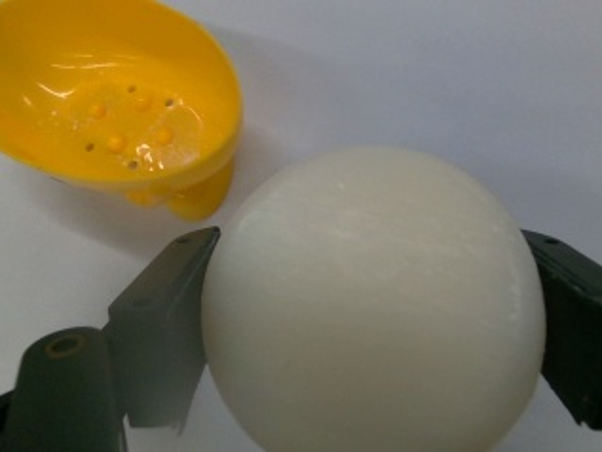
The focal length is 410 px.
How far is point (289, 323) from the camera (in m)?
0.07
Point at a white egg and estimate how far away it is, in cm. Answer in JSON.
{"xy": [373, 318], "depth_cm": 7.1}
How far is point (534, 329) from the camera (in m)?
0.07
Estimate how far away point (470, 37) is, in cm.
19.7
